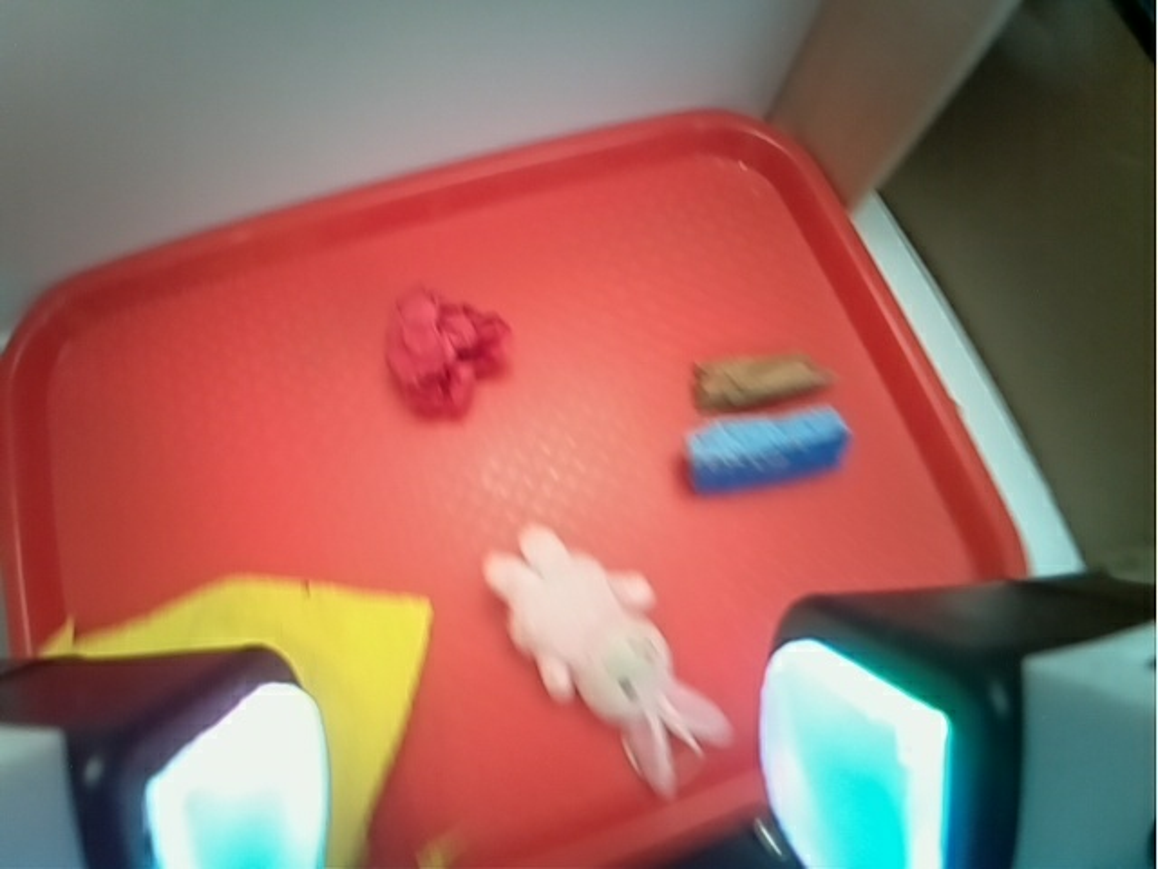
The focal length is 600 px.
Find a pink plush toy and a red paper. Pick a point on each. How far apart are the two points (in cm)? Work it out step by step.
Pink plush toy: at (599, 643), depth ~ 24.1 cm
Red paper: at (446, 348), depth ~ 27.4 cm
Difference across the image ~ 14.2 cm
Depth difference = 27.4 - 24.1 = 3.3 cm
Total distance = sqrt(difference across the image**2 + depth difference**2) = sqrt(14.2**2 + 3.3**2) = 14.6 cm
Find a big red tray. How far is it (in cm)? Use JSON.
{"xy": [216, 437], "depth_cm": 27.7}
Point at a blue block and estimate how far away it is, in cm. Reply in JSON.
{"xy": [766, 448], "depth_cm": 26.7}
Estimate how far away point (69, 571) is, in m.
0.258
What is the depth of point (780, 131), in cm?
33.3
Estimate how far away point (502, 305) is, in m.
0.301
